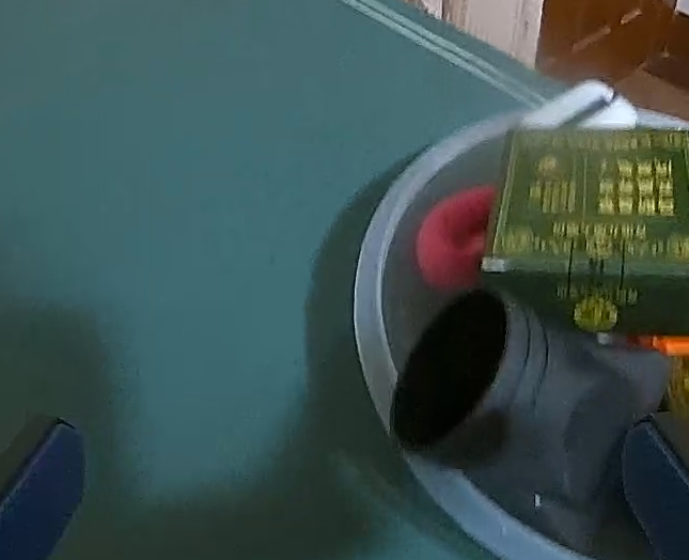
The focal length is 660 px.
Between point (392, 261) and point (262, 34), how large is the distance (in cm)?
23.4

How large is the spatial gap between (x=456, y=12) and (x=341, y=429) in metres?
0.662

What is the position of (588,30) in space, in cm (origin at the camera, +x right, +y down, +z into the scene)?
(56.8, -57.4, 138.1)

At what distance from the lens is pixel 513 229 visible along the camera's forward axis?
0.181 m

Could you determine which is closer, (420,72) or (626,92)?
(420,72)

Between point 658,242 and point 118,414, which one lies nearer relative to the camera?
point 658,242

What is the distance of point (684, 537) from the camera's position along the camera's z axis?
0.276 ft

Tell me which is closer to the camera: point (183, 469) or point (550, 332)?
point (550, 332)

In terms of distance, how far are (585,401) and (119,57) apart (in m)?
0.355

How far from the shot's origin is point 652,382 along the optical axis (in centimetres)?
18.6

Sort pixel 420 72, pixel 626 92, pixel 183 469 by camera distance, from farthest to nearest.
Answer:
pixel 626 92, pixel 420 72, pixel 183 469

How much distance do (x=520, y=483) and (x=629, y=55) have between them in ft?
5.699

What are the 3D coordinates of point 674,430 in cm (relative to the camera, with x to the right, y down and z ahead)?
(5.4, 2.6, 9.8)

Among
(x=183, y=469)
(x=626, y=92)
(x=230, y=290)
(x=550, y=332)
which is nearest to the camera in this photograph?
(x=550, y=332)

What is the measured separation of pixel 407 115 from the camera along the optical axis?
1.133 ft

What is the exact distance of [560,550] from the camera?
16.5 centimetres

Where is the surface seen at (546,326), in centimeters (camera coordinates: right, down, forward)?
(5.2, 1.2, 16.5)

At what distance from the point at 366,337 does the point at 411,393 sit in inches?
1.31

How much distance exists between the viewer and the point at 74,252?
0.283 m

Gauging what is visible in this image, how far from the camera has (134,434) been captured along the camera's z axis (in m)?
0.227

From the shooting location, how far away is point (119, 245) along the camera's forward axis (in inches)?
11.26

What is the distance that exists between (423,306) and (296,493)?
3.14 inches

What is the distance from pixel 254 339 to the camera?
0.255 meters
